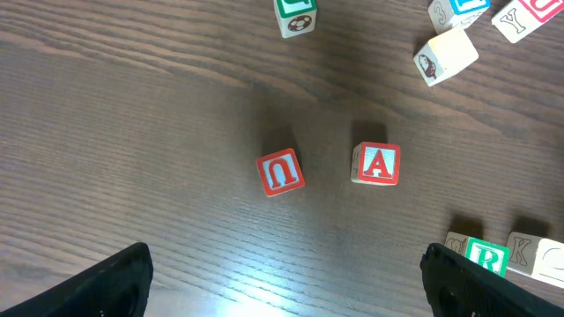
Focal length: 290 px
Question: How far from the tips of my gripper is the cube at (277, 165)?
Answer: approx 12.3 cm

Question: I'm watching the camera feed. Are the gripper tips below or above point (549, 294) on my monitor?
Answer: above

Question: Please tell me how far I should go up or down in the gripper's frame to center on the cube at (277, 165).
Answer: 2.7 cm down

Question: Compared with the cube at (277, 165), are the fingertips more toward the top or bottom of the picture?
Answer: bottom

